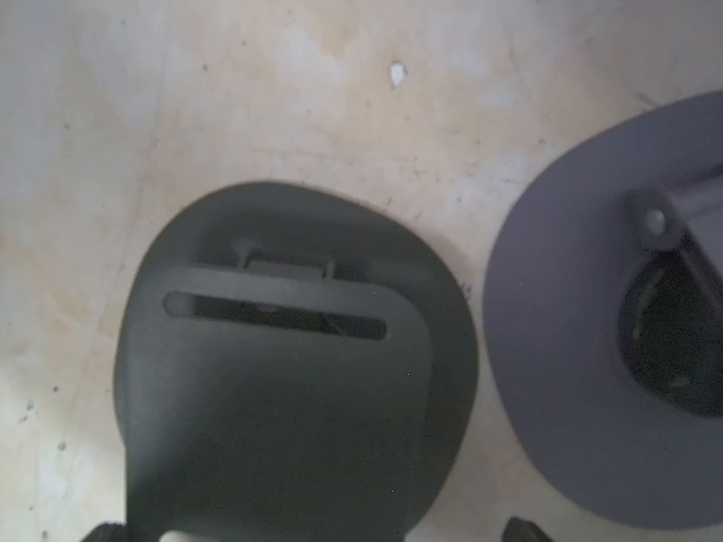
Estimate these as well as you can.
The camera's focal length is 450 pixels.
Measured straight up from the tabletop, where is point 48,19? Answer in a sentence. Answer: Point 48,19 is 0.0in above the tabletop.
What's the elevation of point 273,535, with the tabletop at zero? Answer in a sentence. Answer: Point 273,535 is 0.8in above the tabletop.
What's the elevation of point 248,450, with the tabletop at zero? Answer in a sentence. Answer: Point 248,450 is 0.8in above the tabletop.
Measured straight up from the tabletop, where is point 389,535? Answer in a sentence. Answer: Point 389,535 is 0.8in above the tabletop.
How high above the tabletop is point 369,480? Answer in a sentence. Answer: Measured up from the tabletop, point 369,480 is at 0.8in.
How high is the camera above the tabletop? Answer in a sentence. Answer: The lens's height over the tabletop is 3.9in.
